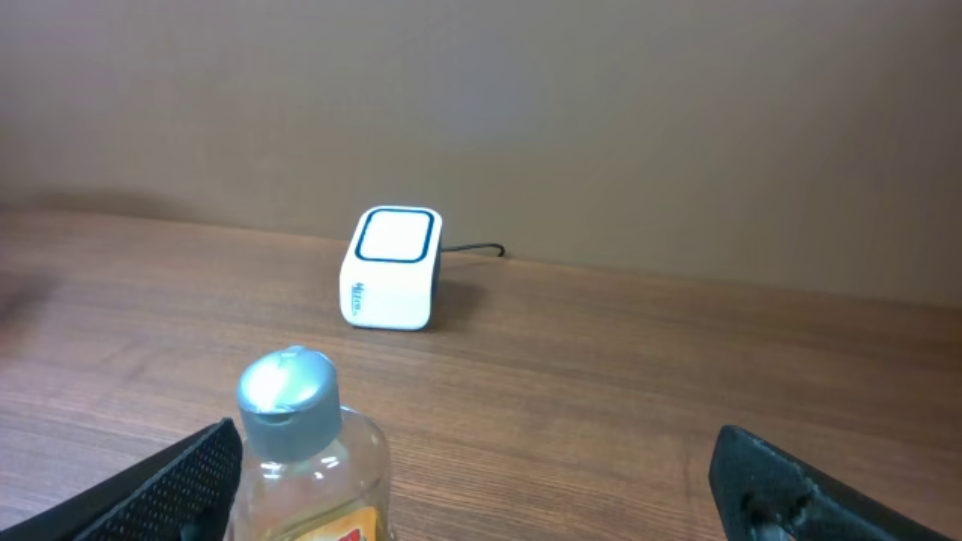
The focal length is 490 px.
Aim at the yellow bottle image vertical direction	down
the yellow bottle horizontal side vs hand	left
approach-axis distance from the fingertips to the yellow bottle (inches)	1.9
